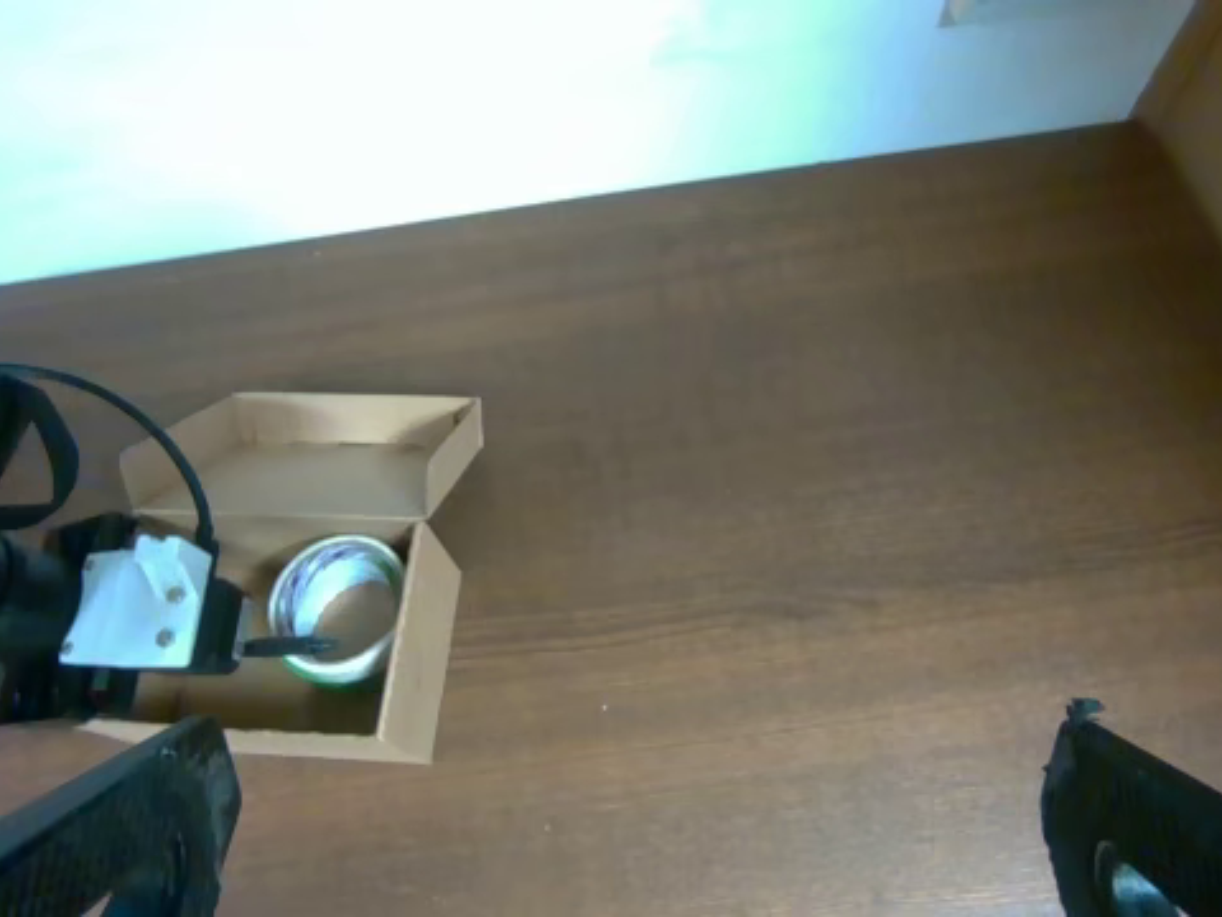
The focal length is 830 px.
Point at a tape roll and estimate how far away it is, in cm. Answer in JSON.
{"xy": [334, 594], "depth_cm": 58.1}
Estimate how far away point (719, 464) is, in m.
0.635
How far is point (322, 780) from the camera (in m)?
0.539
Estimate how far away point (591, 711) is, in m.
0.552
